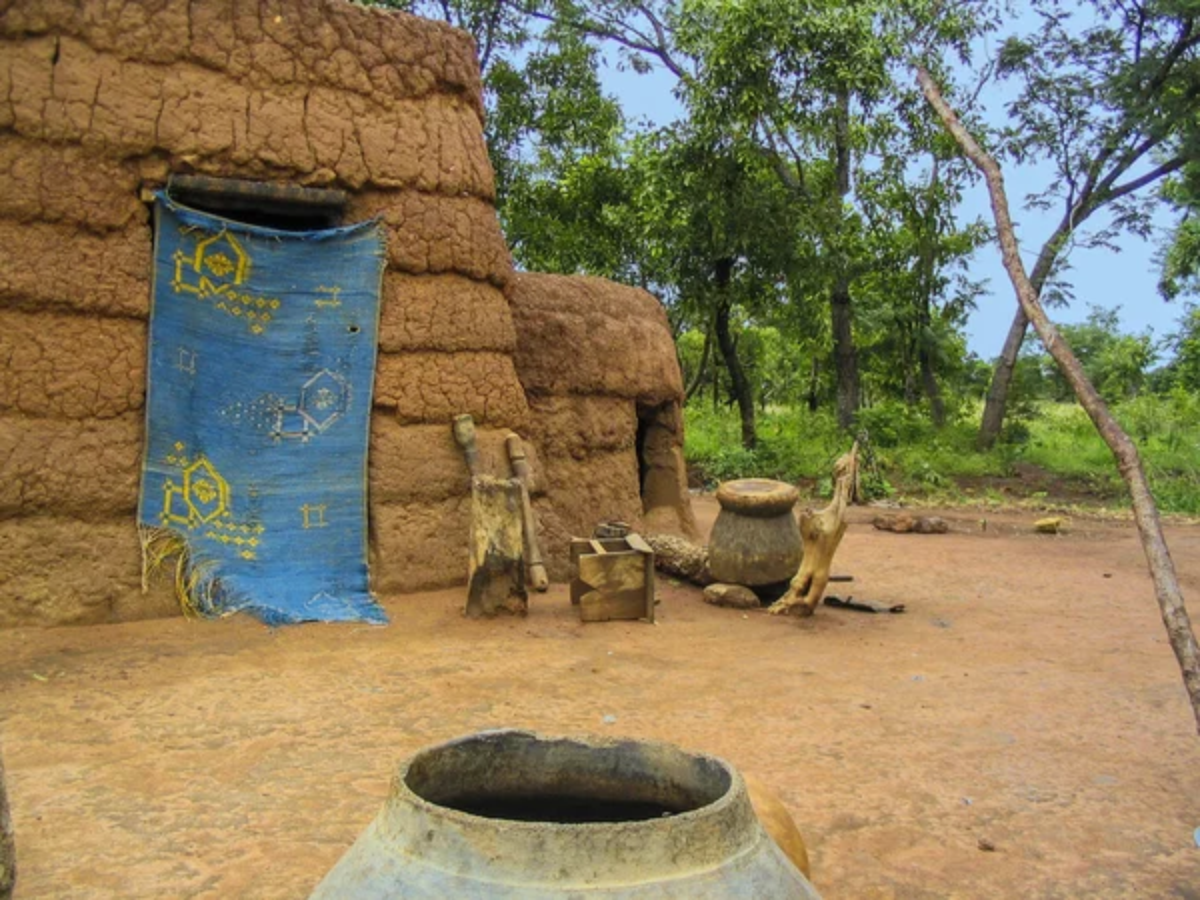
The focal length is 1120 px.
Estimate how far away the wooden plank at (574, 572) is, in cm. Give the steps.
Endpoints: (578, 537), (578, 605)
Real size ≈ 38.8 cm
Size in pixels = 605 - 537 = 68 px
Depth = focal length * real size / size in pixels = 1120 * 38.8 / 68 = 639.1 cm
